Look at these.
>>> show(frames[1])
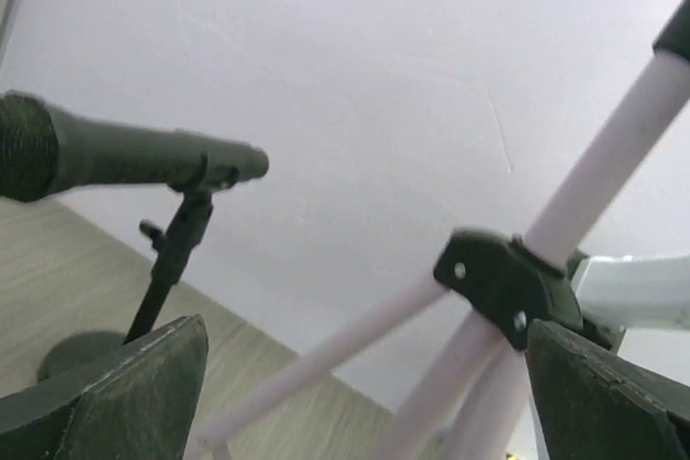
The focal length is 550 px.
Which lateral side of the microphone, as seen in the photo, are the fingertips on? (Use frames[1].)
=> Right
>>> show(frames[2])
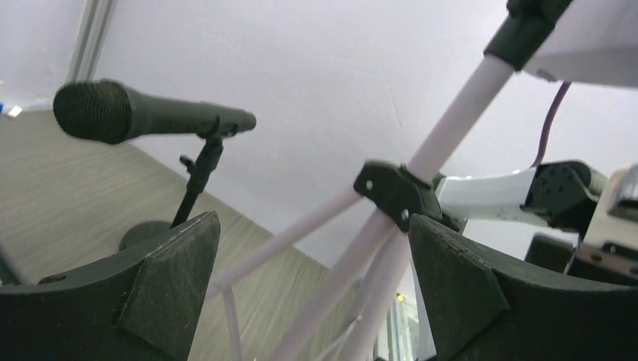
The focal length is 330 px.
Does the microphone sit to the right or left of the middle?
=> Left
